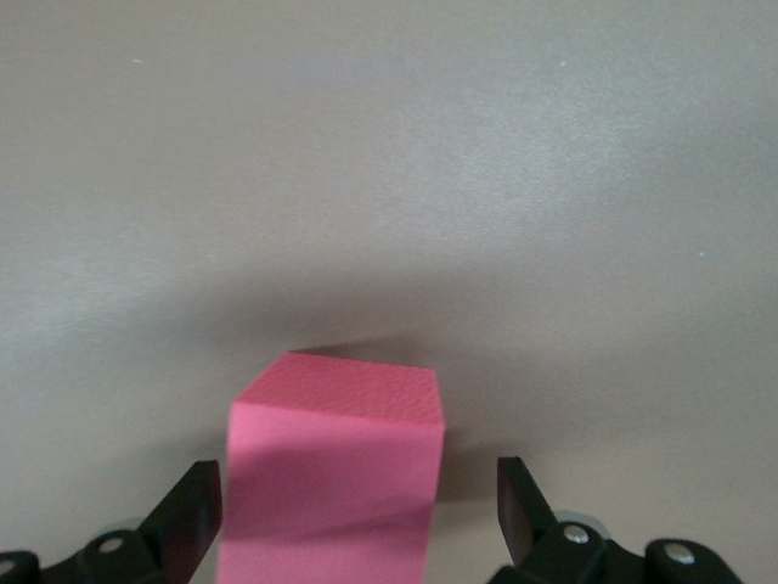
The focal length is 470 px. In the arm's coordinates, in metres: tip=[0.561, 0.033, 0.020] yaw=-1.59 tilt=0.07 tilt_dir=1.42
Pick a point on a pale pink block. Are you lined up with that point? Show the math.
Pale pink block: at (336, 443)
Where the gripper would land: (361, 465)
Offset right in the picture ≈ -0.002 m
Offset up in the picture ≈ 0.023 m
Picture right, in the arm's axes = (cos(yaw), sin(yaw)) = (cos(-1.59), sin(-1.59)) = (-0.019, -1.000)
Picture up, in the arm's axes = (-sin(yaw), cos(yaw)) = (1.000, -0.019)
Move = offset right × picture right + offset up × picture up = -0.002 × (-0.019, -1.000) + 0.023 × (1.000, -0.019) = (0.023, 0.002) m
New position = tip + move = (0.561, 0.033) + (0.023, 0.002) = (0.584, 0.035) m
Length of the move = √(0.023² + 0.002²) = 0.023 m
Lined up (within 0.02 m)? 0.023 ≥ 0.02, so no
